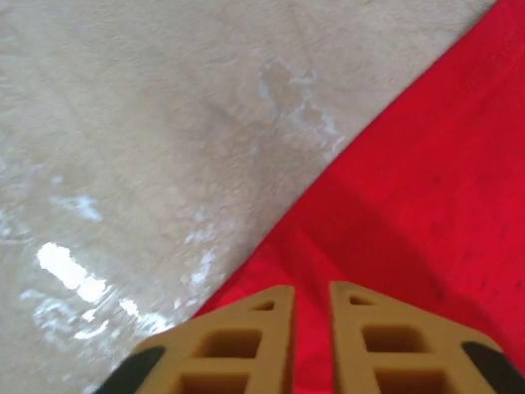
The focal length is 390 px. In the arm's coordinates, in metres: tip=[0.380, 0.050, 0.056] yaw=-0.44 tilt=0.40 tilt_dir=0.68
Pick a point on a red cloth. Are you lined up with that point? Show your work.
Red cloth: at (490, 171)
Spot straight below the gripper: (289, 250)
Offset right in the picture ≈ 0.072 m
Offset up in the picture ≈ 0.026 m
Picture right, in the arm's axes = (cos(yaw), sin(yaw)) = (cos(-0.44), sin(-0.44)) = (0.905, -0.426)
Picture up, in the arm's axes = (-sin(yaw), cos(yaw)) = (0.426, 0.905)
Move = offset right * picture right + offset up * picture up = 0.072 * (0.905, -0.426) + 0.026 * (0.426, 0.905) = (0.076, -0.007) m
New position = tip + move = (0.380, 0.050) + (0.076, -0.007) = (0.456, 0.043) m
Length of the move = sqrt(0.076^2 + (-0.007)^2) = 0.076 m
Lined up (within 0.02 m)? 0.076 >= 0.02, so no
